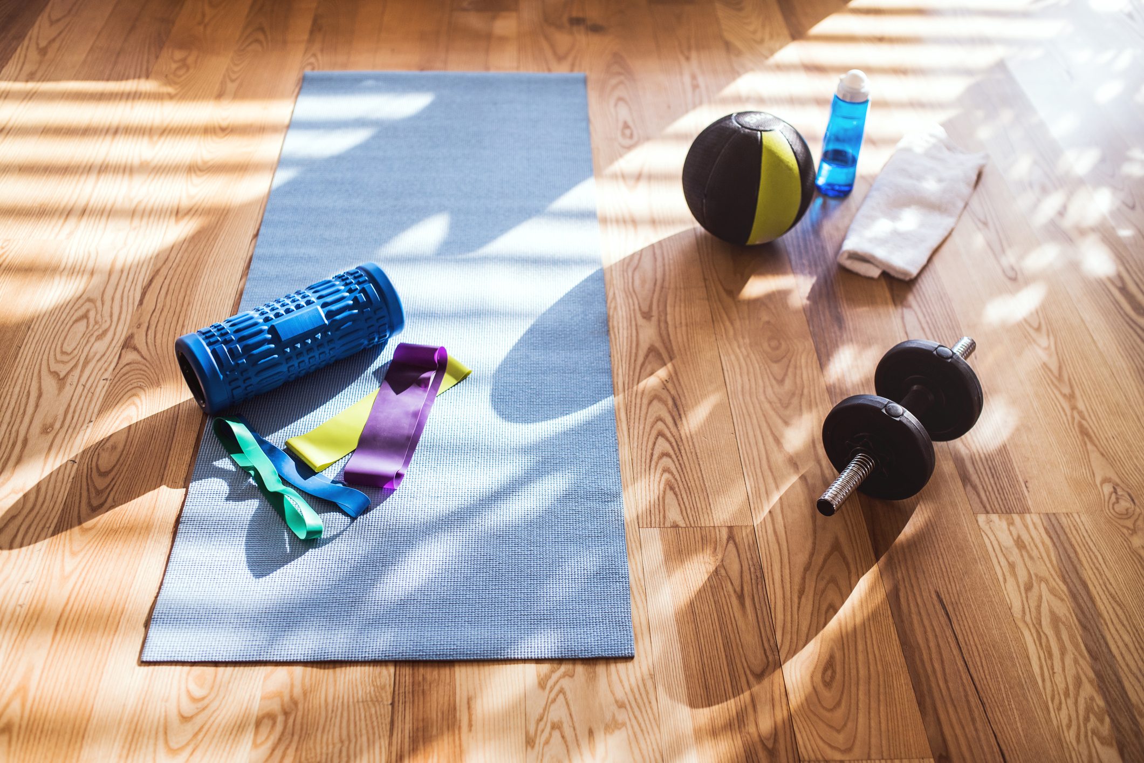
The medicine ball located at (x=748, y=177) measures 0.2 metres across.
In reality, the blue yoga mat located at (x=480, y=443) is 0.6 metres wide.
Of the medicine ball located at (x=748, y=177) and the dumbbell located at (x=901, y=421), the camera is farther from the medicine ball.
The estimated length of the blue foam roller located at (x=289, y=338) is 0.3 metres.
